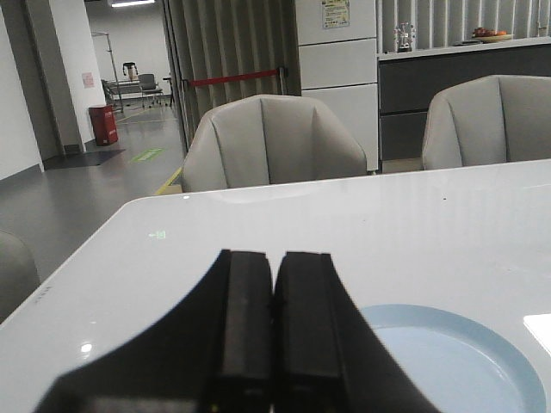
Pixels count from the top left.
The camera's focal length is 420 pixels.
Less than 91 cm between the lens and the plate at (457, 361)?
yes
Say the depth of the point at (262, 259). Tell me briefly.
The camera is separated from the point at (262, 259) by 10.9 cm.
If I'm looking through this camera, how far away is the point at (528, 360)? Tell me briefly.
The camera sees the point at (528, 360) at a depth of 35.0 cm.
